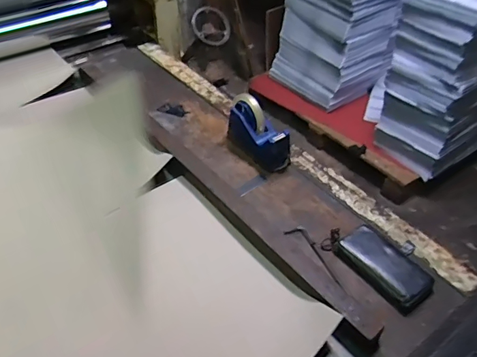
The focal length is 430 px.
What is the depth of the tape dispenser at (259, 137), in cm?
92.8
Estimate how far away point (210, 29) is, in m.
1.29
